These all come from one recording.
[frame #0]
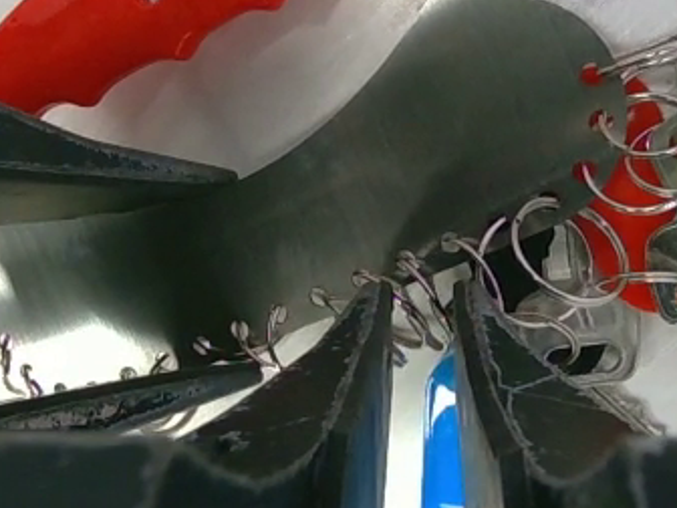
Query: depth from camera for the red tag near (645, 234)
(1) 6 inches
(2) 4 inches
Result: 1
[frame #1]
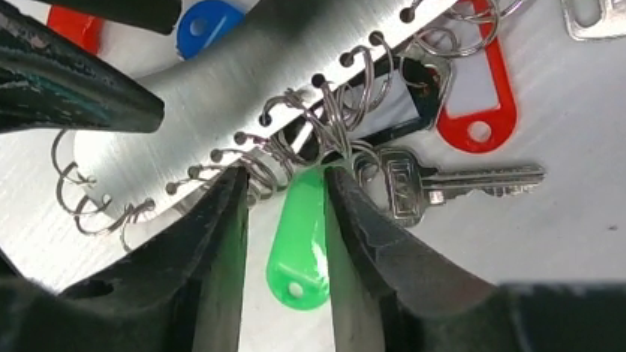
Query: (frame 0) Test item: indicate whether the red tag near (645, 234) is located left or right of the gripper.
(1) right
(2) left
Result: 1
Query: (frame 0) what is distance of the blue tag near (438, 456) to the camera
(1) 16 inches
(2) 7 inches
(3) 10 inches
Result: 2
